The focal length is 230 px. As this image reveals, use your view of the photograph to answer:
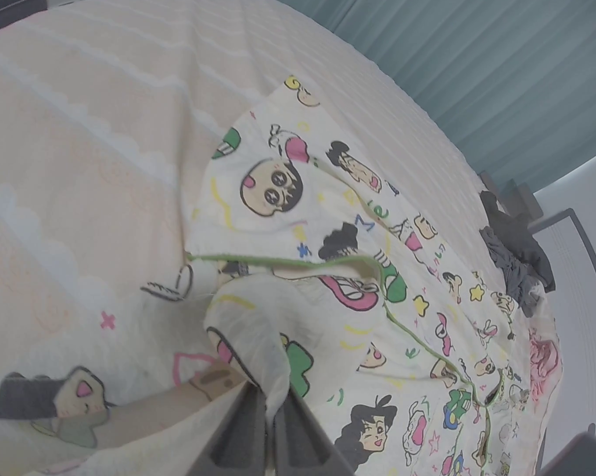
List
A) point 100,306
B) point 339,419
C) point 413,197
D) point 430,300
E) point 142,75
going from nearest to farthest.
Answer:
1. point 100,306
2. point 339,419
3. point 142,75
4. point 430,300
5. point 413,197

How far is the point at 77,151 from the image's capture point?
9.6cm

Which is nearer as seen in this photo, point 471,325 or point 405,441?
point 405,441

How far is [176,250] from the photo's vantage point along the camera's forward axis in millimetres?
101

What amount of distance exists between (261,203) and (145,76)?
0.549 feet

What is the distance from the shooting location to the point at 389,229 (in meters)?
0.206

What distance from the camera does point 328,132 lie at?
212mm

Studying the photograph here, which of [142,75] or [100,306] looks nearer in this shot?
[100,306]

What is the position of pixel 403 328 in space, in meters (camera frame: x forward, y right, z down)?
(0.172, 0.089, 0.073)

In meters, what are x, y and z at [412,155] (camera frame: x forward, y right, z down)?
(0.422, 0.229, -0.165)

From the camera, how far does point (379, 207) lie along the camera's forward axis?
0.665ft

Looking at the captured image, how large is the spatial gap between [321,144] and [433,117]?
1428mm

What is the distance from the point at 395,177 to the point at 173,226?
0.969 ft

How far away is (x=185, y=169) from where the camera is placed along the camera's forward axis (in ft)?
0.421

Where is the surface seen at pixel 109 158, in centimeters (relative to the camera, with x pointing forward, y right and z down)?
(10.6, -11.1, -5.2)

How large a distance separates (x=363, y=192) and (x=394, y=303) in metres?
0.099

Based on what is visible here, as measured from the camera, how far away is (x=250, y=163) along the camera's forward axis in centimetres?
14.6

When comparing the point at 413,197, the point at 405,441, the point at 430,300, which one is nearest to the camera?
the point at 405,441

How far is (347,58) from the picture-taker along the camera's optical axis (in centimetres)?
60.4

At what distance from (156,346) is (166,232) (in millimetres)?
56

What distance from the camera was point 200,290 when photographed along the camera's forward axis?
9.5cm

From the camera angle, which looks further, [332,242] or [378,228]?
[378,228]

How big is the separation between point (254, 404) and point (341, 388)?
7.5cm
